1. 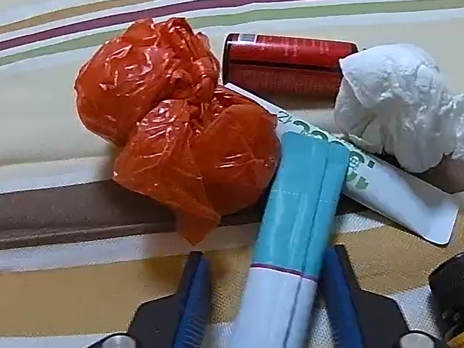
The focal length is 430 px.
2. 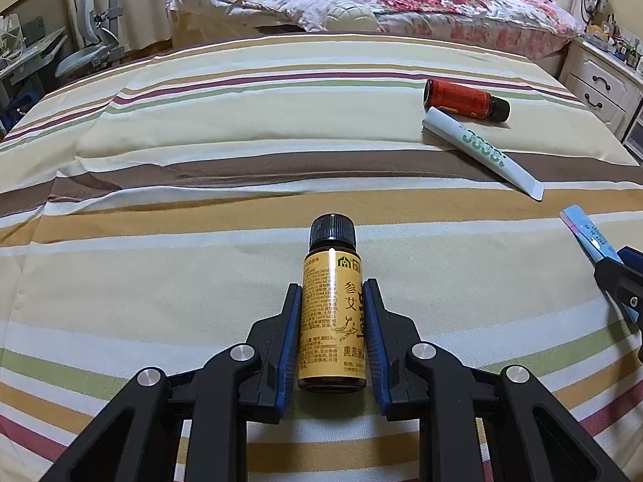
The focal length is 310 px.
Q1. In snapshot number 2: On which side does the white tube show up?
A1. right

